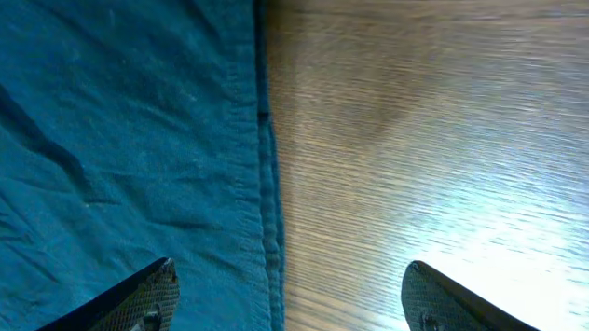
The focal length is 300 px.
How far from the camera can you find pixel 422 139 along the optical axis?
12.3 centimetres

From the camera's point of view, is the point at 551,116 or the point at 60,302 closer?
the point at 551,116

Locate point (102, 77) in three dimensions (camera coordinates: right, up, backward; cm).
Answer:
(-10.4, 4.8, -16.1)

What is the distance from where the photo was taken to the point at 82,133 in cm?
18.2

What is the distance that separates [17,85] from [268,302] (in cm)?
20.5

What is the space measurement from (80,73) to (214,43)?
8.9 cm

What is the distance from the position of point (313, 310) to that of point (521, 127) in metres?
0.137

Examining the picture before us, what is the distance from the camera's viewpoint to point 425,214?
0.440 ft

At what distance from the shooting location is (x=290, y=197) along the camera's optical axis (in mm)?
152

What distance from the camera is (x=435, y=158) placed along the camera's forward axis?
124mm

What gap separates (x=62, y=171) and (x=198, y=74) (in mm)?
132

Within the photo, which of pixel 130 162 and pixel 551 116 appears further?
pixel 130 162

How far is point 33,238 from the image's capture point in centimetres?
23.8

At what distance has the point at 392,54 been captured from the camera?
116 millimetres

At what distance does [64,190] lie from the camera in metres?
0.207

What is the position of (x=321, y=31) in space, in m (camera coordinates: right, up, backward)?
(0.011, 0.054, -0.120)

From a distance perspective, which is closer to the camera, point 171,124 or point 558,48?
point 558,48

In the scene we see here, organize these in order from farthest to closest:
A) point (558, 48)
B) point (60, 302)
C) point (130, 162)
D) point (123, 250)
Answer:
point (60, 302), point (123, 250), point (130, 162), point (558, 48)

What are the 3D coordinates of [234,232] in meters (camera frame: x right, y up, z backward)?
(-0.034, -0.038, -0.172)

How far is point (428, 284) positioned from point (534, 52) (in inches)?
3.42

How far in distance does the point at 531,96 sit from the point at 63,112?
236 millimetres

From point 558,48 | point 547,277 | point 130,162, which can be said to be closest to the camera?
point 558,48

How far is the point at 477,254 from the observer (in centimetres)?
13.3
